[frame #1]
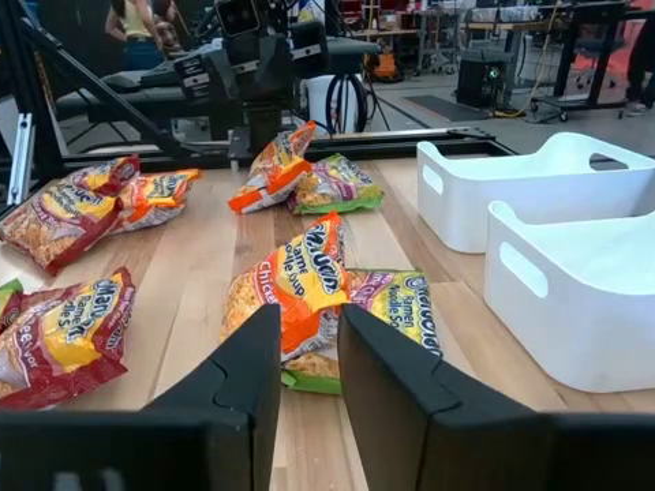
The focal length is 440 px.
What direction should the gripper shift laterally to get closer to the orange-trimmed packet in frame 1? left
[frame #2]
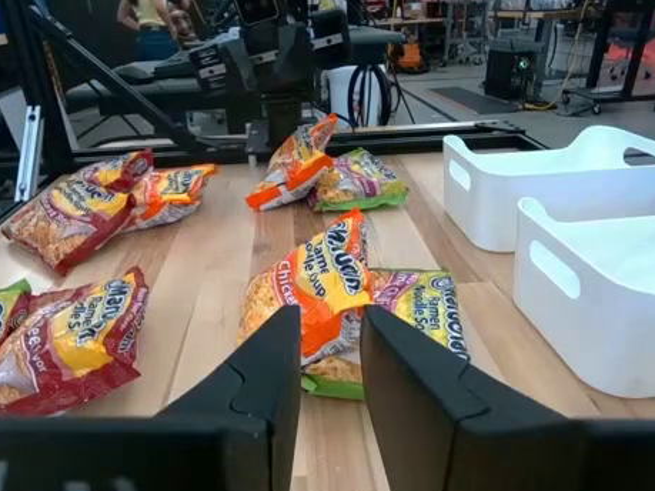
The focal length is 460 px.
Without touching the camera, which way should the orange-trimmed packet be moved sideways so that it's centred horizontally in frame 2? right
